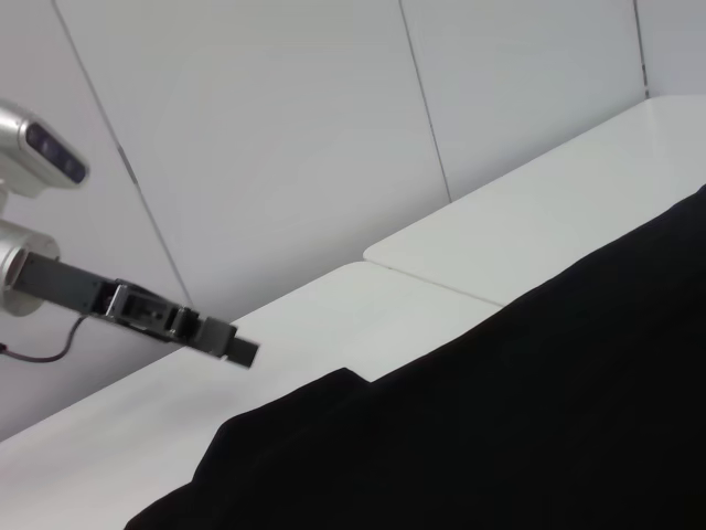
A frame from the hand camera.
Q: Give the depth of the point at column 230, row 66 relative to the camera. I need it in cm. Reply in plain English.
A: The point at column 230, row 66 appears at a camera distance of 78 cm.
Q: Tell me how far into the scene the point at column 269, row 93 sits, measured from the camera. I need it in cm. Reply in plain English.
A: The camera is separated from the point at column 269, row 93 by 81 cm.
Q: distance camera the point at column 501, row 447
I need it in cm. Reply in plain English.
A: The point at column 501, row 447 is at a depth of 44 cm.
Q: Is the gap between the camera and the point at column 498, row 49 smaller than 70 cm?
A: No.
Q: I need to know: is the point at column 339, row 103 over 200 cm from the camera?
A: No.
